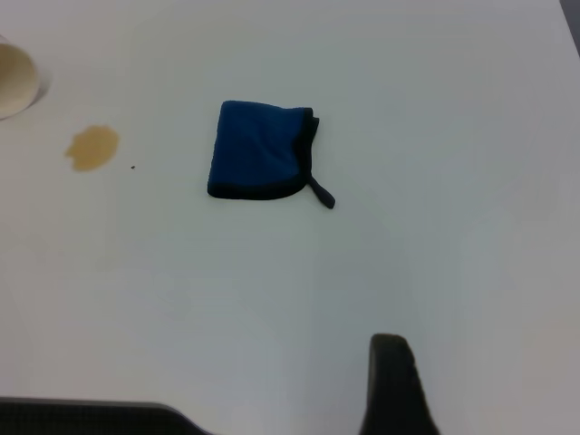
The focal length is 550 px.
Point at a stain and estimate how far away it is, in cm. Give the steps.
Pixel: (92, 149)
Endpoints: (72, 159), (117, 133)
Apparent size = sqrt((117 - 72)^2 + (159 - 133)^2) = 52 px
True size ≈ 5.6 cm
Distance from the camera = focal length * true size / apparent size = 550 * 5.6 / 52 = 59.2 cm
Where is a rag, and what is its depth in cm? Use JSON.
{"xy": [258, 149], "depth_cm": 58.6}
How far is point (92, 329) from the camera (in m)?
0.492
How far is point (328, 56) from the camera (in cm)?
67.9
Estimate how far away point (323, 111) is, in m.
0.630
